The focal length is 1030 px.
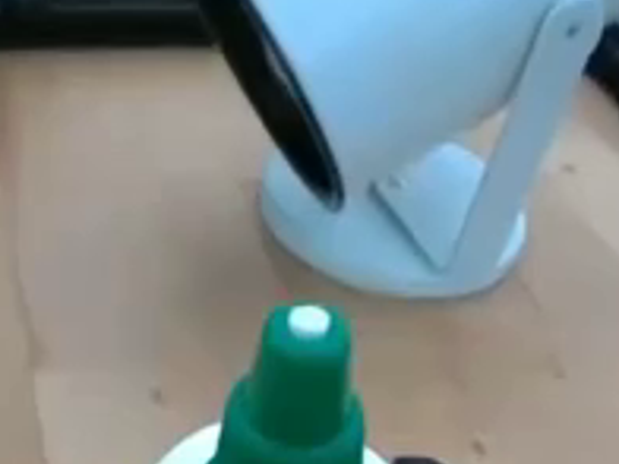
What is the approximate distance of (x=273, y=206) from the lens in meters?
0.39

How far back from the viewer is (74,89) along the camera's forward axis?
0.45 meters

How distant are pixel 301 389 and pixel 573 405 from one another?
288 millimetres

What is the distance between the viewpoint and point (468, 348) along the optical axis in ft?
1.18

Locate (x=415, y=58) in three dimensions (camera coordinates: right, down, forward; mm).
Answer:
(29, -49, 303)

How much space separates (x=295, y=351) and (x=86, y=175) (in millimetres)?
335

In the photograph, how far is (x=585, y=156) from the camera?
0.48 m

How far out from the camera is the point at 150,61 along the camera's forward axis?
47.7 centimetres

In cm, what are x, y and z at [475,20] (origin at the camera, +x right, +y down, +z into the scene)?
(4.5, -5.9, 30.6)

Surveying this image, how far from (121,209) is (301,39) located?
12.6 centimetres

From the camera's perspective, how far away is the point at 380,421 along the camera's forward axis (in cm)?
32.5

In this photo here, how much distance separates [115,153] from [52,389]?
13.4 centimetres

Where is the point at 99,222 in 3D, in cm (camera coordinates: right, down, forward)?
(-7.9, -0.4, 37.6)

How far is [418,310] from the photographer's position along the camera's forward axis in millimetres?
371

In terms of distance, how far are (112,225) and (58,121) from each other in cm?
7.3

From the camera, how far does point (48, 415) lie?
0.30 m

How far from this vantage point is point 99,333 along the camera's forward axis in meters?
0.33
